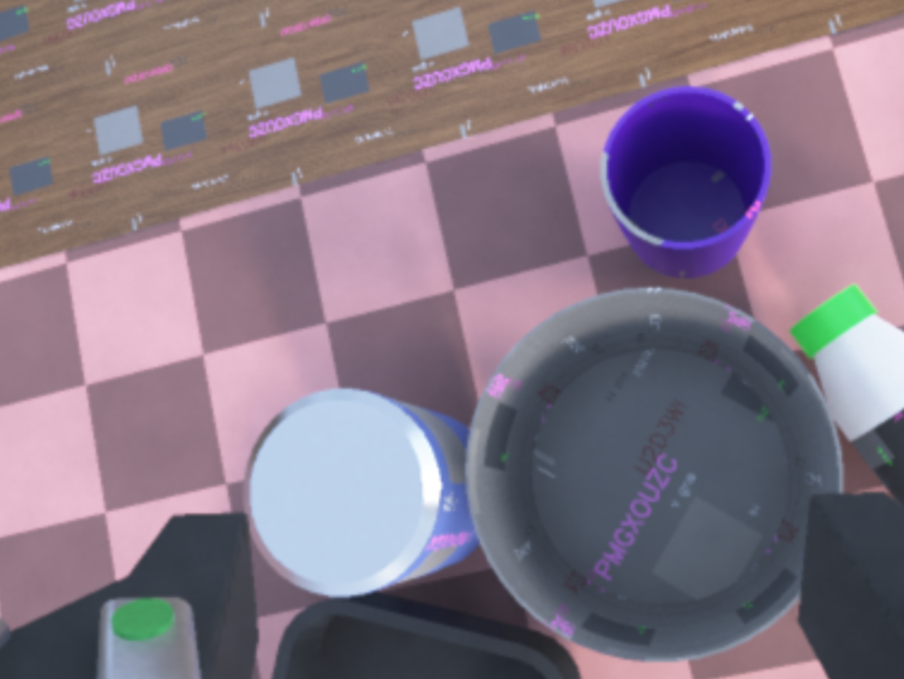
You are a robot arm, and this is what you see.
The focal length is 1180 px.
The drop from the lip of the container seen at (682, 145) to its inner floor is 76 mm.
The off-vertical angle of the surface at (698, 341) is 9 deg.
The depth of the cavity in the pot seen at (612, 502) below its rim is 96 mm.
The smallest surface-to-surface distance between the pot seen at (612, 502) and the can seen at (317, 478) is 5 mm.
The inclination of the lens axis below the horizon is 76 deg.
